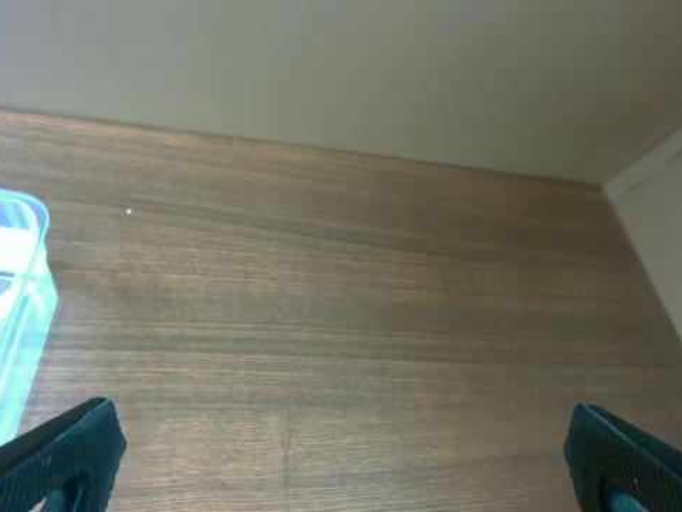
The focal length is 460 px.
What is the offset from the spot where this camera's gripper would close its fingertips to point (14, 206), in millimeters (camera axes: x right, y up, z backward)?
(-199, 64, -183)

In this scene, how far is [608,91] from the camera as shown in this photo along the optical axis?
50.2 cm

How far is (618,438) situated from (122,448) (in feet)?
0.32

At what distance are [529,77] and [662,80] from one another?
0.16m

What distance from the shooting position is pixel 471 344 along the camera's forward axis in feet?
1.47

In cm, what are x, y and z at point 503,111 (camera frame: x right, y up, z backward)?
(18.1, 16.1, -51.1)

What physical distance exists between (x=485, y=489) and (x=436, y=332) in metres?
0.14

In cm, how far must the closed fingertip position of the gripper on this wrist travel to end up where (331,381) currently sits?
29.9

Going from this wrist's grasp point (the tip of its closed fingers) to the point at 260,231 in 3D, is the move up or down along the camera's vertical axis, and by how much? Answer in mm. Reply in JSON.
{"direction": "up", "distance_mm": 58}

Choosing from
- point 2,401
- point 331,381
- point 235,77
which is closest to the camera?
point 2,401

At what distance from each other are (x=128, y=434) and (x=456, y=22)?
0.42 meters

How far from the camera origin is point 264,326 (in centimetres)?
39.3

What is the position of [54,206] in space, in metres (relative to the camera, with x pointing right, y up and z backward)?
(-0.243, 0.042, -0.389)

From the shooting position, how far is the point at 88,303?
357 millimetres

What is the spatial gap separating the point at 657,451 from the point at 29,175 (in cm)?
46.7

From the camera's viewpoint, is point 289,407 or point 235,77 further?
point 235,77

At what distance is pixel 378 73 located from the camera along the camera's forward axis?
44.2 centimetres

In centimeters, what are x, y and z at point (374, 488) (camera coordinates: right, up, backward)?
(2.6, -17.8, -35.2)

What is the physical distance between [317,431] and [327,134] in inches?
12.14

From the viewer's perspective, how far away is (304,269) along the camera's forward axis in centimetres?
43.4

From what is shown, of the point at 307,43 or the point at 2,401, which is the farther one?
the point at 307,43

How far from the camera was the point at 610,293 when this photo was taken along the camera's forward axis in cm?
55.1

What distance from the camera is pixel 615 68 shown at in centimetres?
47.5

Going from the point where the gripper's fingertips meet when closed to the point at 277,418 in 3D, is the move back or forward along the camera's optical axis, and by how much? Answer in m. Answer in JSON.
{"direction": "forward", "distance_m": 0.262}

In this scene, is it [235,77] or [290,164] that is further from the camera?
[290,164]

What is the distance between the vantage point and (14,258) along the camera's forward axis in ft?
1.08

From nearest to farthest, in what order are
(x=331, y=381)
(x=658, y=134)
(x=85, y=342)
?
1. (x=85, y=342)
2. (x=331, y=381)
3. (x=658, y=134)
